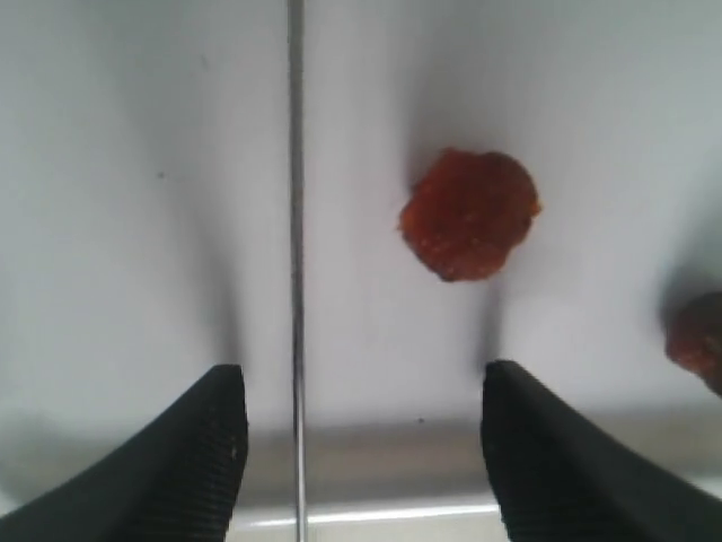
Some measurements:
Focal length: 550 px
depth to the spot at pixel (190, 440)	0.09 m
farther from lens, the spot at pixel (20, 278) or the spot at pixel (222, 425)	The spot at pixel (20, 278)
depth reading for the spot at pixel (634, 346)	0.13 m
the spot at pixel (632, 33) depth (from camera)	0.11 m
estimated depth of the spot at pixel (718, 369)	0.11 m
